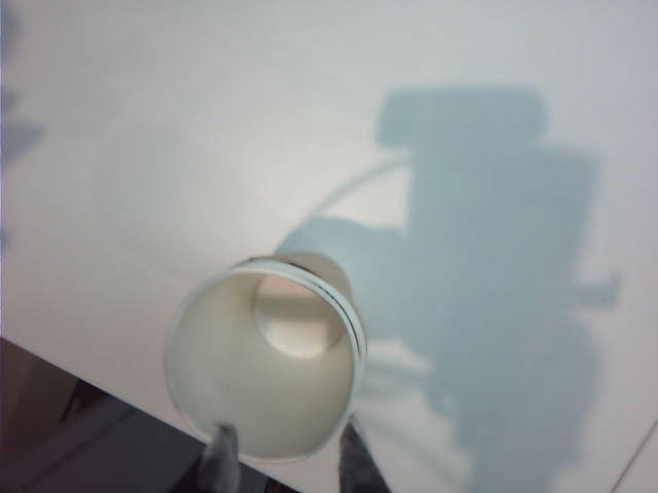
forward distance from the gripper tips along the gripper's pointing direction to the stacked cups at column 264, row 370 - 0.113 m
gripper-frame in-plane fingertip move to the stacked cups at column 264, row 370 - 0.030 m to the left; 0.104 m down
